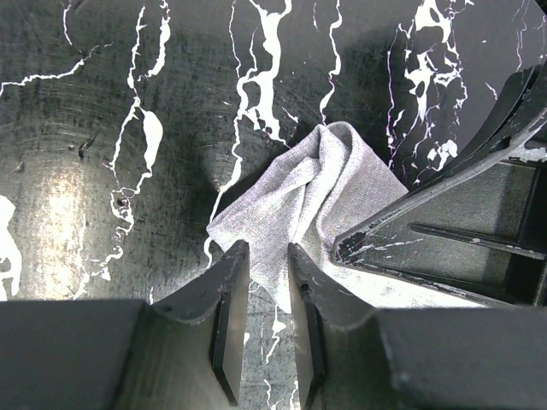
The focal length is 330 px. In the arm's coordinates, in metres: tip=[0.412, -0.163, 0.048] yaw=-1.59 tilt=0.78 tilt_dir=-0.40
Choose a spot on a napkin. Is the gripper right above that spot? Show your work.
Napkin: pixel (298, 205)
Where the gripper would land: (255, 238)
Offset right in the picture ≈ 0.021 m
Offset up in the picture ≈ 0.017 m
Picture right, in the arm's axes = (cos(yaw), sin(yaw)) = (cos(-1.59), sin(-1.59)) = (-0.019, -1.000)
Picture up, in the arm's axes = (-sin(yaw), cos(yaw)) = (1.000, -0.019)
Move = offset right * picture right + offset up * picture up = 0.021 * (-0.019, -1.000) + 0.017 * (1.000, -0.019) = (0.017, -0.021) m
Goal = tip + move = (0.412, -0.163) + (0.017, -0.021) = (0.429, -0.184) m
Length of the move = sqrt(0.017^2 + (-0.021)^2) = 0.027 m
Lined up (within 0.02 m)? 0.027 >= 0.02, so no
